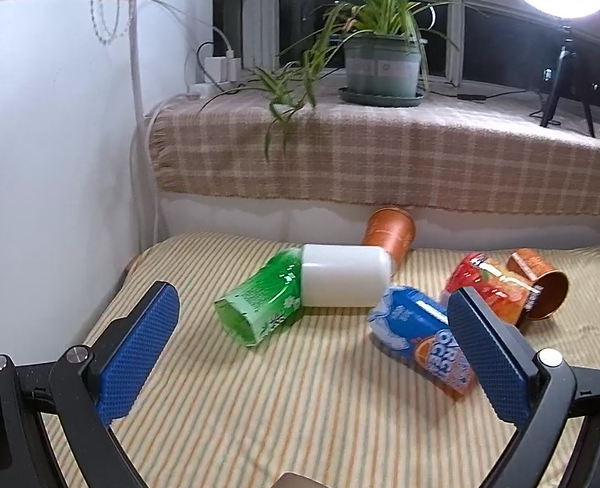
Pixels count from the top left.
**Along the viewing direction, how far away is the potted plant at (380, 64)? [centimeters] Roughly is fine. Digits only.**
44

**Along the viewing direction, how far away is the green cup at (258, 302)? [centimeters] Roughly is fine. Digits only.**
31

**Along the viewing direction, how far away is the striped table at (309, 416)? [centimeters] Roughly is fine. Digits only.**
26

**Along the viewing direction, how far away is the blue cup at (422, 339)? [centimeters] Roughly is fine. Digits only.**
27

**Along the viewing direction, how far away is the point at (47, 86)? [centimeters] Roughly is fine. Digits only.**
26

